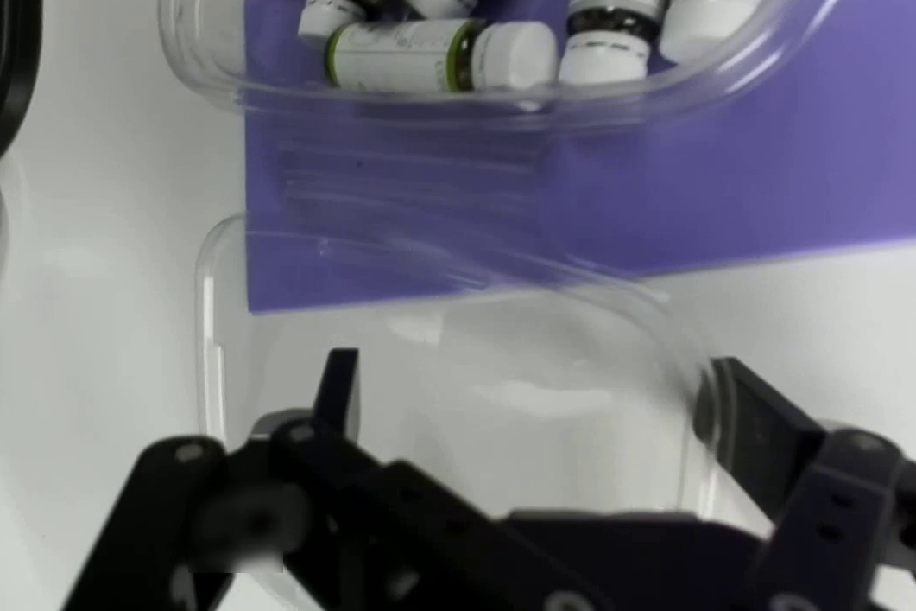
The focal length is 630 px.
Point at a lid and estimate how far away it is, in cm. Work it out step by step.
Location: (516, 60)
Endpoints: (473, 57), (557, 54)
Size in the image = √((557 − 473)² + (57 − 54)²) = 84 px
Actual size ≈ 2.2 cm
Distance = focal length × actual size / size in the image = 630 × 2.2 / 84 = 16.5 cm
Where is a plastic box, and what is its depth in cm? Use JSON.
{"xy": [535, 374], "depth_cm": 19.1}
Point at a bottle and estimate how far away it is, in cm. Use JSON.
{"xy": [455, 54], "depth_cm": 17.3}
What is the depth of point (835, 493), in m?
0.093
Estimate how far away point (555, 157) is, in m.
0.190
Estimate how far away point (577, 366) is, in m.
0.185
